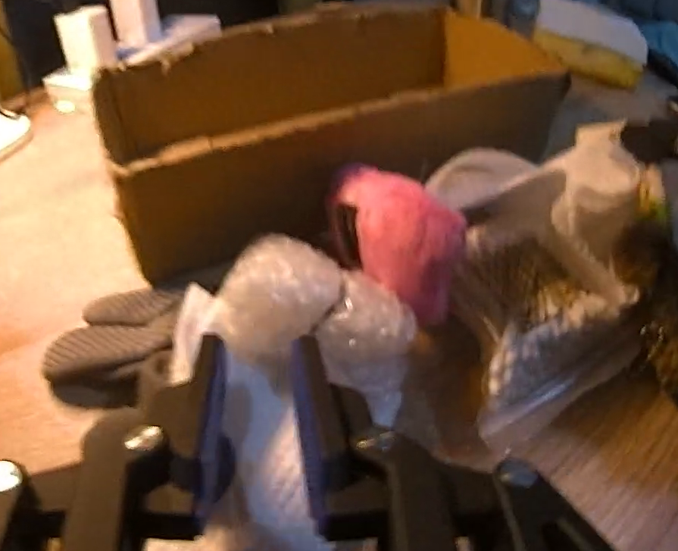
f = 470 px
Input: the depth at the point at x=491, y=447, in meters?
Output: Approximately 0.155 m.
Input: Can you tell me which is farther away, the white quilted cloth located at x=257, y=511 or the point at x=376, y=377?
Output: The point at x=376, y=377.
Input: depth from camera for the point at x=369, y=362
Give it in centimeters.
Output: Approximately 14.3 cm.
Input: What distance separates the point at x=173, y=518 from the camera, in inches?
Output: Approximately 2.5 in.
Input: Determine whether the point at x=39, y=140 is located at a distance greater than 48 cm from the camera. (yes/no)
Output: No.
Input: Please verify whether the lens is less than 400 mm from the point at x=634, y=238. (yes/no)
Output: Yes.
